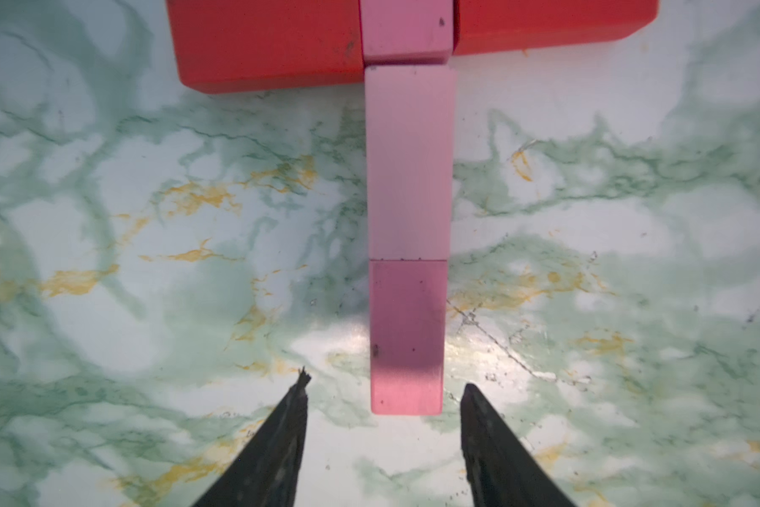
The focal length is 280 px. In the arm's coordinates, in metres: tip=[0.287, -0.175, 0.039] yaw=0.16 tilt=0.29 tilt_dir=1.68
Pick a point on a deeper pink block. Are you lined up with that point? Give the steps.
Deeper pink block: pixel (406, 334)
Going straight down, the gripper lands at: (378, 373)
Error right in the image: about 0.011 m
Error up in the image: about 0.016 m
Image right, in the arm's axes = (cos(yaw), sin(yaw)) = (cos(0.16), sin(0.16)) = (0.987, 0.159)
Image up, in the arm's axes = (-sin(yaw), cos(yaw)) = (-0.159, 0.987)
Move = error right * image right + error up * image up = 0.011 * (0.987, 0.159) + 0.016 * (-0.159, 0.987) = (0.008, 0.018) m
Target = tip + move = (0.287, -0.175) + (0.008, 0.018) = (0.295, -0.157) m
Length of the move = sqrt(0.008^2 + 0.018^2) = 0.01970 m
Lined up (within 0.02 m)? 0.01970 < 0.02, so yes
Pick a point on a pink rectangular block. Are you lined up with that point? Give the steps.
Pink rectangular block: pixel (404, 30)
Going straight down, the gripper lands at: (378, 373)
Error right in the image: about 0.008 m
Error up in the image: about 0.111 m
Image right, in the arm's axes = (cos(yaw), sin(yaw)) = (cos(0.16), sin(0.16)) = (0.987, 0.159)
Image up, in the arm's axes = (-sin(yaw), cos(yaw)) = (-0.159, 0.987)
Move = error right * image right + error up * image up = 0.008 * (0.987, 0.159) + 0.111 * (-0.159, 0.987) = (-0.010, 0.111) m
Target = tip + move = (0.287, -0.175) + (-0.010, 0.111) = (0.277, -0.064) m
Length of the move = sqrt((-0.010)^2 + 0.111^2) = 0.111 m
Lined up (within 0.02 m)? 0.111 >= 0.02, so no
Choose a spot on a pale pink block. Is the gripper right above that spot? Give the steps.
Pale pink block: pixel (406, 163)
Going straight down, the gripper lands at: (378, 373)
Error right in the image: about 0.010 m
Error up in the image: about 0.073 m
Image right, in the arm's axes = (cos(yaw), sin(yaw)) = (cos(0.16), sin(0.16)) = (0.987, 0.159)
Image up, in the arm's axes = (-sin(yaw), cos(yaw)) = (-0.159, 0.987)
Move = error right * image right + error up * image up = 0.010 * (0.987, 0.159) + 0.073 * (-0.159, 0.987) = (-0.002, 0.074) m
Target = tip + move = (0.287, -0.175) + (-0.002, 0.074) = (0.285, -0.101) m
Length of the move = sqrt((-0.002)^2 + 0.074^2) = 0.074 m
Lined up (within 0.02 m)? 0.074 >= 0.02, so no
